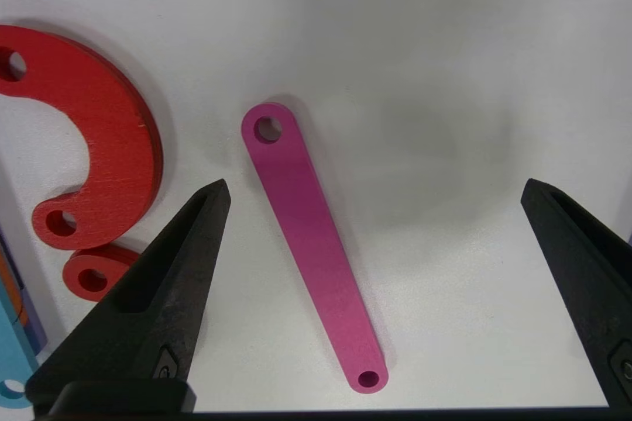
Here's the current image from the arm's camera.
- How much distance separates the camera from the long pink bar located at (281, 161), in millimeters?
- 128mm
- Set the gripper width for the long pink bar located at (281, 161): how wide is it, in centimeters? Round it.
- 2cm
